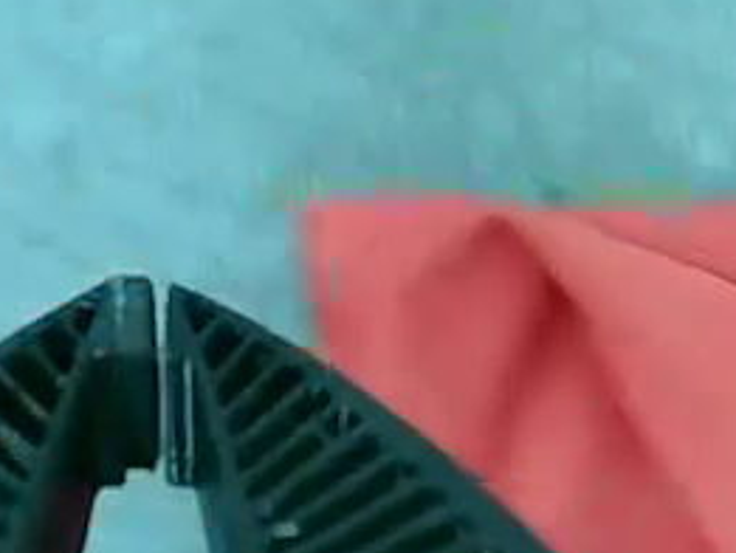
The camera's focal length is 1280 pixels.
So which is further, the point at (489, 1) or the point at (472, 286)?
The point at (489, 1)
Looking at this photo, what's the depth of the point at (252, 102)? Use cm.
32.1 centimeters
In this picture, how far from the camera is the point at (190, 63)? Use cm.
31.9 centimeters
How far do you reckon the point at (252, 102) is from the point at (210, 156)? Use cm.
1.8 centimeters
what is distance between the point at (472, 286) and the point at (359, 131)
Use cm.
5.5 centimeters
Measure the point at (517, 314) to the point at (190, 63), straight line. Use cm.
10.1 centimeters
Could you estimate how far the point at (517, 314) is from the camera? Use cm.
29.6 centimeters
